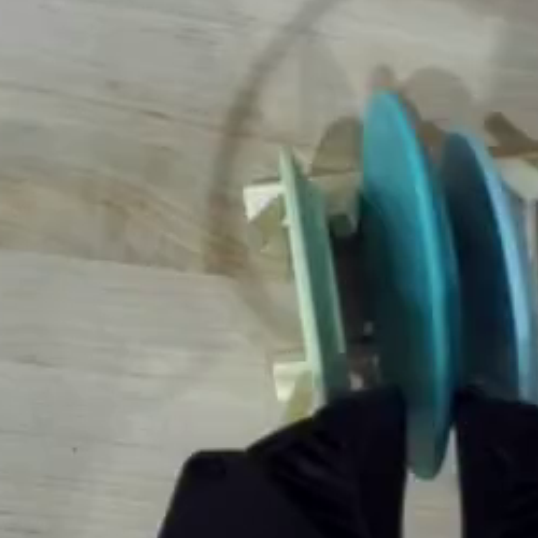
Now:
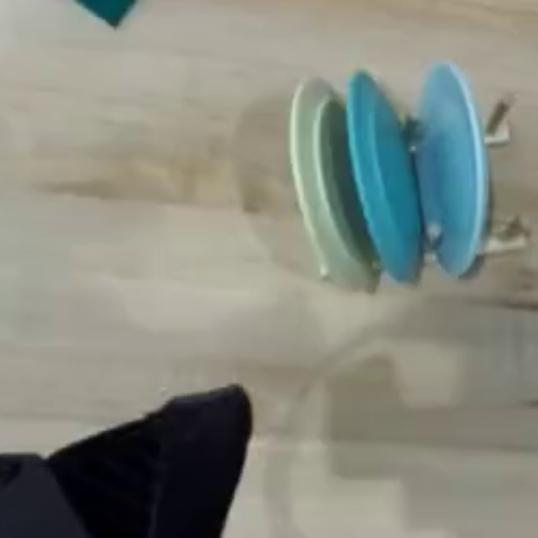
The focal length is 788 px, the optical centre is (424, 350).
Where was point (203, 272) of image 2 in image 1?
[146, 360]
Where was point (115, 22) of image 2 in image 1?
out of view
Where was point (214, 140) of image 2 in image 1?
[152, 156]
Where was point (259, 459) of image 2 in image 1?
out of view
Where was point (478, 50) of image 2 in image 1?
out of view
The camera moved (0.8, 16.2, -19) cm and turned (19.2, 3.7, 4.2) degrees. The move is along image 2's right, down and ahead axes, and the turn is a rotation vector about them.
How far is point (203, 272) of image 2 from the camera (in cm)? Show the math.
Match in image 1: (146, 360)
Lens distortion: small
Corrected for the turn = (146, 360) rotated by (-19.2, -3.7, -4.2) degrees = (77, 665)
Disparity in y = 665 - 272 = 393 px
Pixels from centre = 665 - 350 = 315 px
Depth = (focal length * move down - pixels from centre * move ahead) / disparity = (788 * 16.2 - 315 * (-19)) / 393 = (12765.6 - (-5985)) / 393 = 18750.6 / 393 = 47.7 cm
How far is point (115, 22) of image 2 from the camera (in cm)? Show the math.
Match in image 1: out of view, so can't triangulate
Estimated depth: about 47.1 cm
